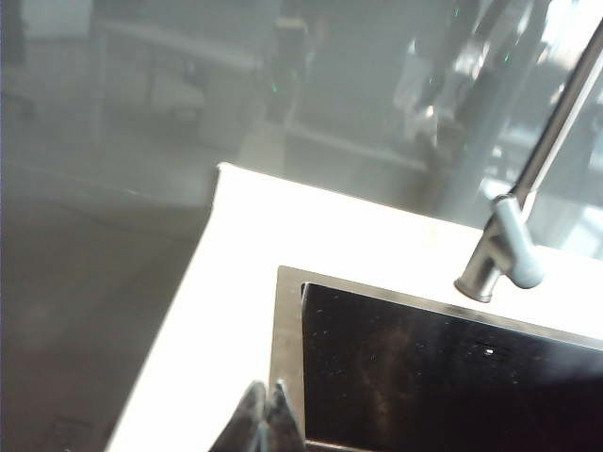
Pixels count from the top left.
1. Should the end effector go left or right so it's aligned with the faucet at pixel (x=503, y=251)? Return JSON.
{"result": "right"}
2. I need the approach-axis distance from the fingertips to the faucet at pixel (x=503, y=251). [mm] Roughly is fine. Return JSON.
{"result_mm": 310}
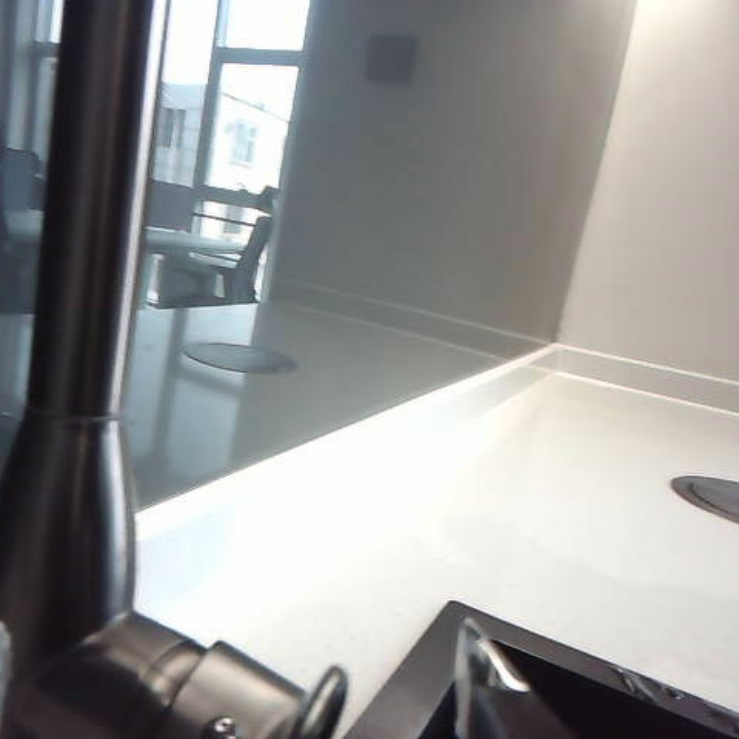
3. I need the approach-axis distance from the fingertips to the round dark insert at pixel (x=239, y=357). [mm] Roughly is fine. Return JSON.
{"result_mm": 284}
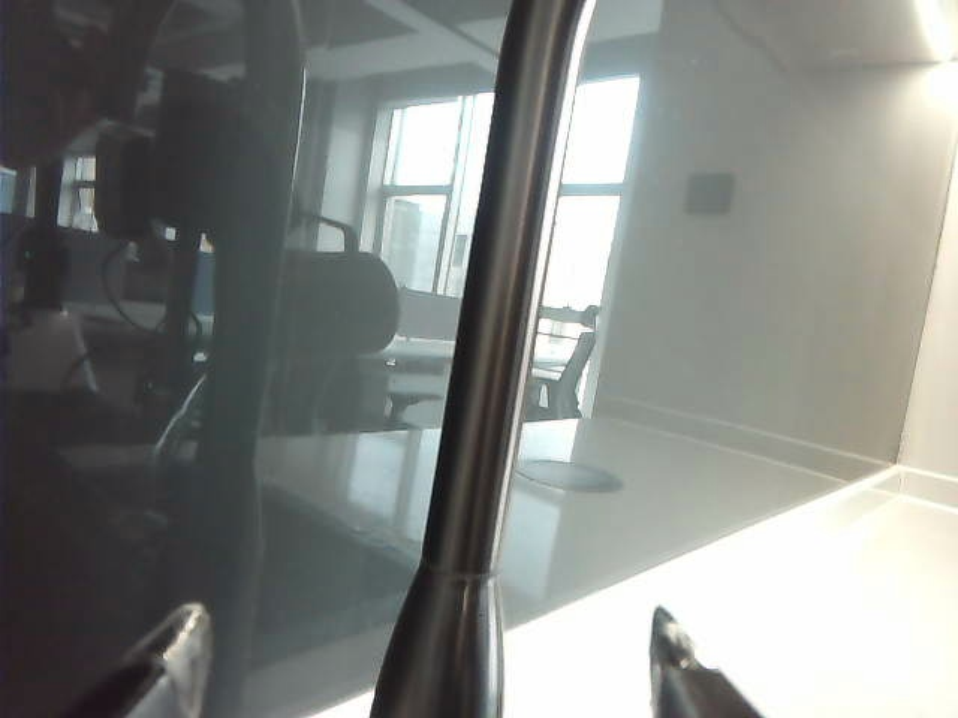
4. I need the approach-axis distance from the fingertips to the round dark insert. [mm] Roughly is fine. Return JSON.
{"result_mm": 250}
